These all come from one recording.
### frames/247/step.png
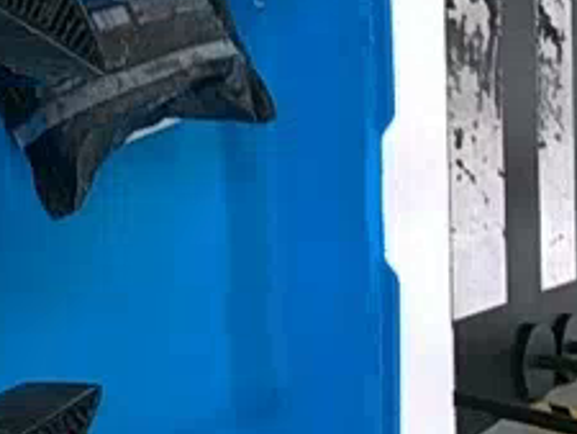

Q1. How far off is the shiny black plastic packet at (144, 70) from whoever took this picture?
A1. 0.230 m

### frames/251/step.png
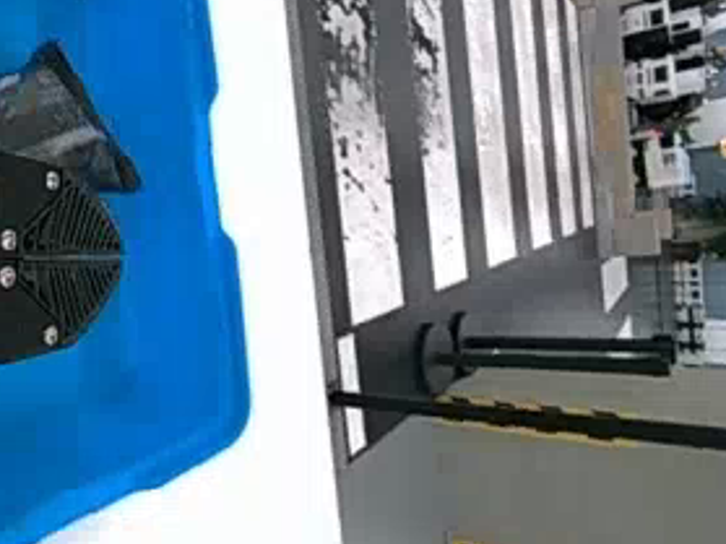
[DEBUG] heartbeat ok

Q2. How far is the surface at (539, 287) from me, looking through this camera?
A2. 4.169 m

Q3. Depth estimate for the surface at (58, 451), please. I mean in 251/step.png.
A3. 0.269 m

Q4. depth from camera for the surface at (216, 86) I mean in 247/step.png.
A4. 0.257 m

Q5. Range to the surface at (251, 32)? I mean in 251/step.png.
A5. 0.452 m

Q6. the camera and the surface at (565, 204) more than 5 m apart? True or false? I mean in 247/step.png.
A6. false

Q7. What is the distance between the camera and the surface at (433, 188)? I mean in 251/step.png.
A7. 2.646 m

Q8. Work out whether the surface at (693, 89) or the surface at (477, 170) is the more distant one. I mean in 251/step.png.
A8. the surface at (693, 89)

